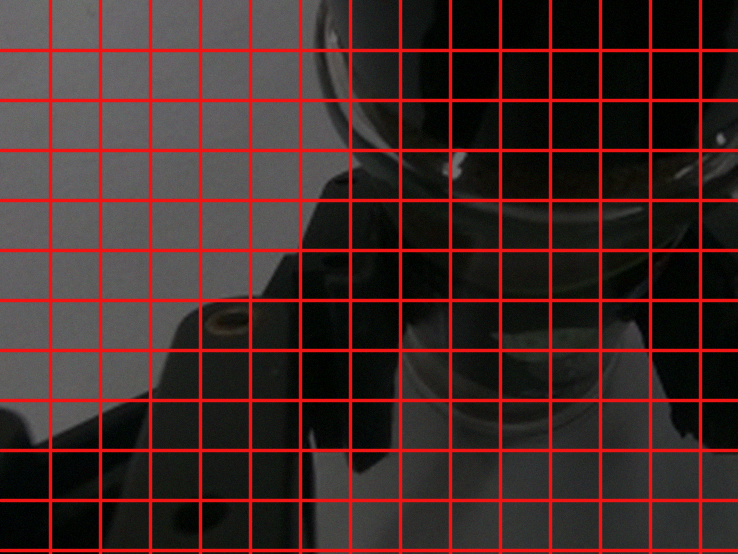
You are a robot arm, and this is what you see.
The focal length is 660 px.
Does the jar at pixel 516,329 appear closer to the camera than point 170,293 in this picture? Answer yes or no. yes
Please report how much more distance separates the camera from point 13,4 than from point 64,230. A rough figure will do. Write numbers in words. thirty-five millimetres
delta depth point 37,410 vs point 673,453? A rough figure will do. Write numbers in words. twenty-three millimetres
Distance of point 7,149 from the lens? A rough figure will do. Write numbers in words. one hundred sixty-three millimetres
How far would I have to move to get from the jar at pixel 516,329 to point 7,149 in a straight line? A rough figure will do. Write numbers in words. one hundred forty-two millimetres
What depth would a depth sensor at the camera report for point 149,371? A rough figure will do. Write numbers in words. one hundred thirty-two millimetres
